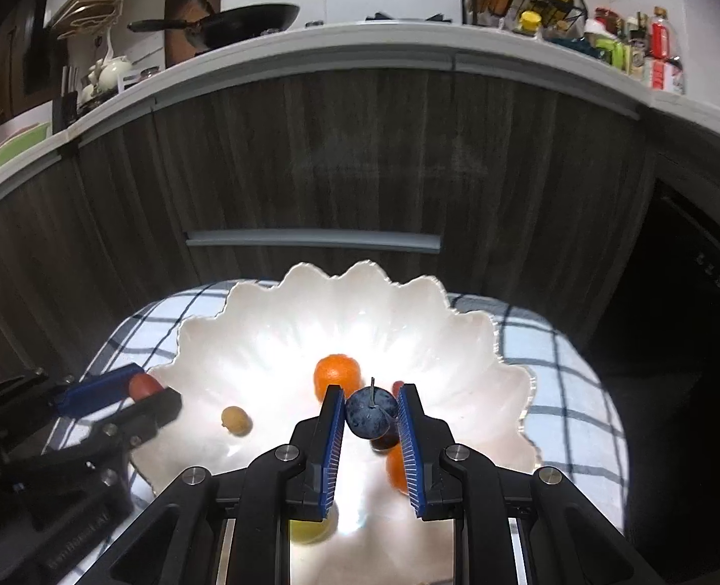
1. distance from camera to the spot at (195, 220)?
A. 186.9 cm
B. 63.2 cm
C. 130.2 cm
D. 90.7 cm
B. 63.2 cm
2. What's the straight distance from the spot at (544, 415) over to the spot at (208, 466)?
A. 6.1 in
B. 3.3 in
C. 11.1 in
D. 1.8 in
C. 11.1 in
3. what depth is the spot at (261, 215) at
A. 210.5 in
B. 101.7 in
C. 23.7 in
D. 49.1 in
C. 23.7 in
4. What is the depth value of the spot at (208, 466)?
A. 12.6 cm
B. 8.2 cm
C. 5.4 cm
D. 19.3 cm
D. 19.3 cm
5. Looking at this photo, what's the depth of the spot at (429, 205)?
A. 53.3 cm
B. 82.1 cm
A. 53.3 cm
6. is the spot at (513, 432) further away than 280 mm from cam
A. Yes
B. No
B. No
